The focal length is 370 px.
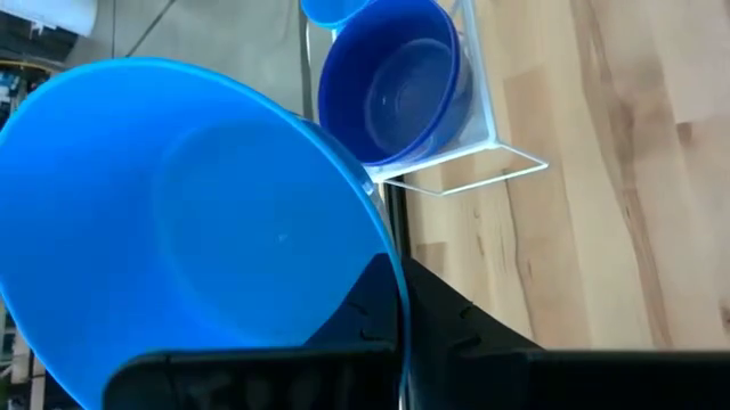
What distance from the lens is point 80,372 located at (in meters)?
0.120

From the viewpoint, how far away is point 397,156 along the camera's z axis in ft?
0.771

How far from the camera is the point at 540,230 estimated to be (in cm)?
36.2

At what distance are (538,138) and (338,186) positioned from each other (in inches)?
12.37

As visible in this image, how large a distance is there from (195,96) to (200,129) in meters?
0.016

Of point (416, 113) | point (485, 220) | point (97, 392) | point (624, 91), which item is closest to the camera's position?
point (97, 392)

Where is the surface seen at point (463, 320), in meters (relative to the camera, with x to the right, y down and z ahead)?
(0.018, 0.021, 0.068)

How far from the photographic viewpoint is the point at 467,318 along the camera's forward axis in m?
0.069

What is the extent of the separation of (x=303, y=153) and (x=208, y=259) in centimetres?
6.4

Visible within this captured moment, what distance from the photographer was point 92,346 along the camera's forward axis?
125 millimetres

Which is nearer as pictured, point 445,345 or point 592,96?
point 445,345

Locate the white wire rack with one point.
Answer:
(485, 160)

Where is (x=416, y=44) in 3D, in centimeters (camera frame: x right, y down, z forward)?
(3.7, -12.4, 27.9)

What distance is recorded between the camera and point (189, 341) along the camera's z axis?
0.144 metres

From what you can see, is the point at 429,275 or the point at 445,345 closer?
the point at 445,345

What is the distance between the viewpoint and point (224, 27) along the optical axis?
2.716 m

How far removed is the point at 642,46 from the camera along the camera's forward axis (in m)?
0.318

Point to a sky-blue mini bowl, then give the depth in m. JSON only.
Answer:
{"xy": [194, 228], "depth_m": 0.144}

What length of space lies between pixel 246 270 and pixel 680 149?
34.4cm
